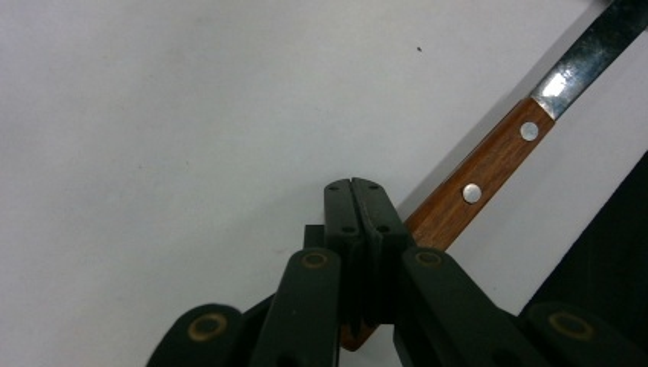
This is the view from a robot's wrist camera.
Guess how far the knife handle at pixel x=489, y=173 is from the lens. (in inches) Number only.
3.8
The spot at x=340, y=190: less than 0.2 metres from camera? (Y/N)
Y
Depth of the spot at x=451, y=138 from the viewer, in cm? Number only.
11.4
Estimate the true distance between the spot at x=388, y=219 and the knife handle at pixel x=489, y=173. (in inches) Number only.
1.6
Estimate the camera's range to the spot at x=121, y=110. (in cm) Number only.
11.0
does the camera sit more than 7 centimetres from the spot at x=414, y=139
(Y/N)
Y
